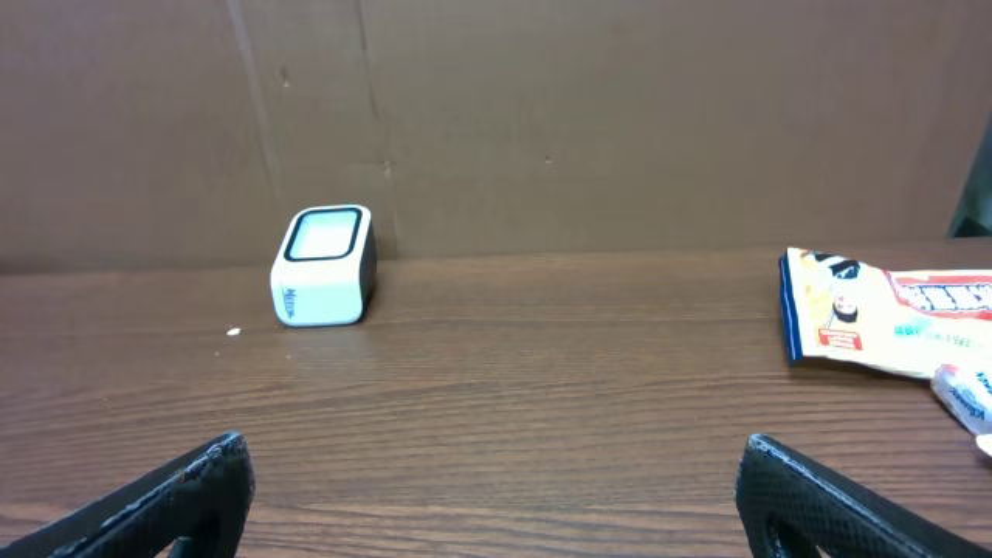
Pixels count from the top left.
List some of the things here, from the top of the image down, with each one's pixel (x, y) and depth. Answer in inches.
1. white box: [324, 268]; 19.4 in
2. small white plastic packet: [966, 392]; 12.8 in

